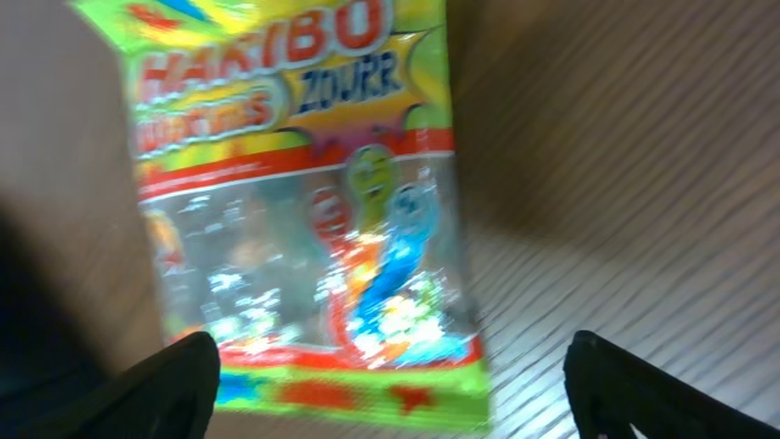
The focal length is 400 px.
Operator: Shift needed to aim at the packet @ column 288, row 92, excluding any forward motion?
Robot: 34 mm left, 54 mm up
Operator: how much further does the gripper need to advance to be level with the packet
Robot: 70 mm
